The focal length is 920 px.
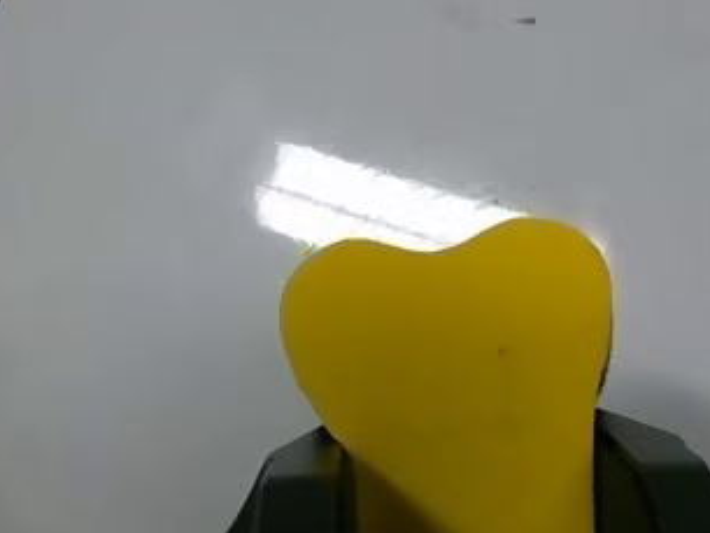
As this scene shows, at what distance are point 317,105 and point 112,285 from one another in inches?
2.03

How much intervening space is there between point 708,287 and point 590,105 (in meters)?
0.04

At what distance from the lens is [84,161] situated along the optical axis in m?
0.18

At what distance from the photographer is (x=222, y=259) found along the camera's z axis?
0.17 m

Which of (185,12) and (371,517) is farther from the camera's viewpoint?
(185,12)

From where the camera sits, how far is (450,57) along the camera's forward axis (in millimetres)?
160

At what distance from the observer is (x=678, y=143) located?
14.3cm

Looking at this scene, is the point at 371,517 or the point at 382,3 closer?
the point at 371,517

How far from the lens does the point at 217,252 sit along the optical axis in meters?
0.17

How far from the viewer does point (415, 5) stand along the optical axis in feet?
0.54

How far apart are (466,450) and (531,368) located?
0.01 metres

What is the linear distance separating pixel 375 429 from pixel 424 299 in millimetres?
14

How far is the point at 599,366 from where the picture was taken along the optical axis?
8.8cm

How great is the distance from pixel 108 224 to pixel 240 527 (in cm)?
11.4

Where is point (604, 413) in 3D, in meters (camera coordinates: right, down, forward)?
(0.026, 0.015, 0.094)

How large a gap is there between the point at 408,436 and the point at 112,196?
110 mm

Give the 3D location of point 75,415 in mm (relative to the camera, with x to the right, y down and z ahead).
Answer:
(-53, 28, 172)

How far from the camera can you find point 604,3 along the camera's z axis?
0.15m

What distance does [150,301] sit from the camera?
171 mm

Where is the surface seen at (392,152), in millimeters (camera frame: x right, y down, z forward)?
(7, -19, 160)

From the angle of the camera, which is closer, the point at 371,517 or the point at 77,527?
the point at 371,517
